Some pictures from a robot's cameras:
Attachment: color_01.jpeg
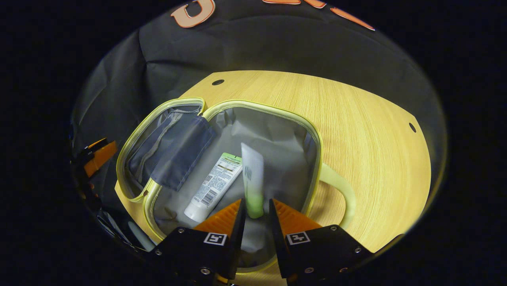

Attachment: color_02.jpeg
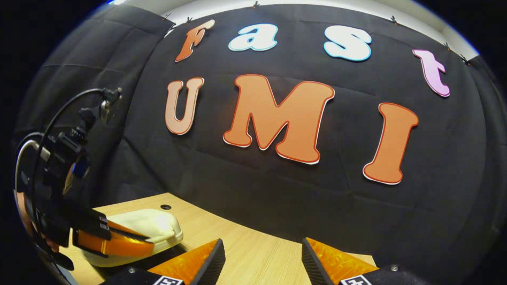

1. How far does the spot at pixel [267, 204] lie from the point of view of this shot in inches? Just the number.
24.3
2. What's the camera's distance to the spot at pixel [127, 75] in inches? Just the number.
32.1
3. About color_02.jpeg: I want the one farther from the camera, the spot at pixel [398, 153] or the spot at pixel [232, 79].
spot at pixel [232, 79]
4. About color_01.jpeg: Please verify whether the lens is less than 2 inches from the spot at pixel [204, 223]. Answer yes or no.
no
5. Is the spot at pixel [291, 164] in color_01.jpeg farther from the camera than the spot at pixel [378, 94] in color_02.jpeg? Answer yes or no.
no
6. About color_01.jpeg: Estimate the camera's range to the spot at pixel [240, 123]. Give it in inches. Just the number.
10.7
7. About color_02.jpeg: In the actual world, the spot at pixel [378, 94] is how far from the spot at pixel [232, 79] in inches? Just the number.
20.9
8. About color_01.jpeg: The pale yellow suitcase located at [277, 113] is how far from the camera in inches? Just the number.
8.4
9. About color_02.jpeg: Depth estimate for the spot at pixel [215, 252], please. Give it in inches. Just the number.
4.2
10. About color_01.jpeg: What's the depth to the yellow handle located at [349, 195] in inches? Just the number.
5.2
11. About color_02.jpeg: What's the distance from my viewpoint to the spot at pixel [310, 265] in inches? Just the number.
3.7
